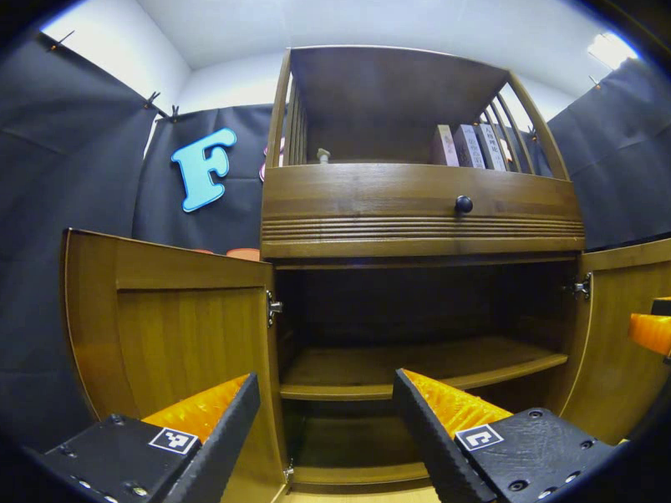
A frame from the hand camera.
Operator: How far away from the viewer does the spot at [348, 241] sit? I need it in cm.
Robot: 32.0 centimetres
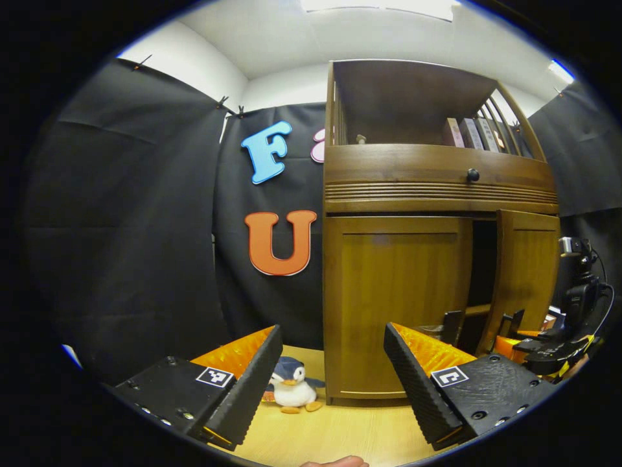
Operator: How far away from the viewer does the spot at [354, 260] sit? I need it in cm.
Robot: 32.2 centimetres
